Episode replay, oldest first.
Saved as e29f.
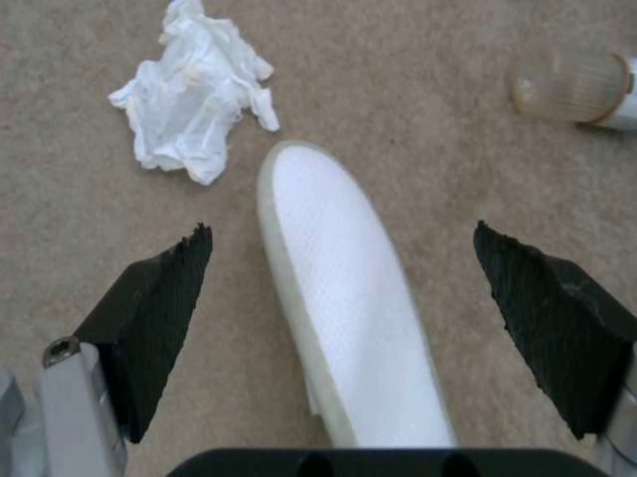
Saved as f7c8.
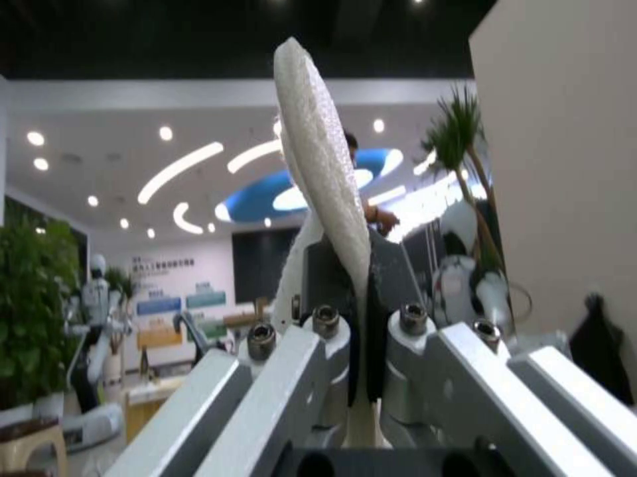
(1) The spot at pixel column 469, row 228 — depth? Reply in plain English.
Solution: Close to 63.5 inches.
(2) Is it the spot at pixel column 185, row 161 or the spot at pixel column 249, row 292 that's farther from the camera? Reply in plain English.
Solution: It's the spot at pixel column 249, row 292.
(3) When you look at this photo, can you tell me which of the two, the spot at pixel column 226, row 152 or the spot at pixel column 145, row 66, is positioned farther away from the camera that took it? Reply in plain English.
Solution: the spot at pixel column 226, row 152
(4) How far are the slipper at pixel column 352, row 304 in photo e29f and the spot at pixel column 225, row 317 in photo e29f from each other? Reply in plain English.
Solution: They're about 3.5 inches apart.
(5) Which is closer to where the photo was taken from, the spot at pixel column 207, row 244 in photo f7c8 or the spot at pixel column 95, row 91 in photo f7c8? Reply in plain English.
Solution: It looks like the spot at pixel column 95, row 91 in photo f7c8 is nearer.
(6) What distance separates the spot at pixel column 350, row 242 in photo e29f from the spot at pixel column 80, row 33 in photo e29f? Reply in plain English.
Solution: I'd say 9.7 inches.
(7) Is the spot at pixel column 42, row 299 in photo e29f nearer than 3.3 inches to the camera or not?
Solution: Nope
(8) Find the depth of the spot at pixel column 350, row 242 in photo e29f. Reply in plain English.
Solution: Estimated at 8.3 inches.
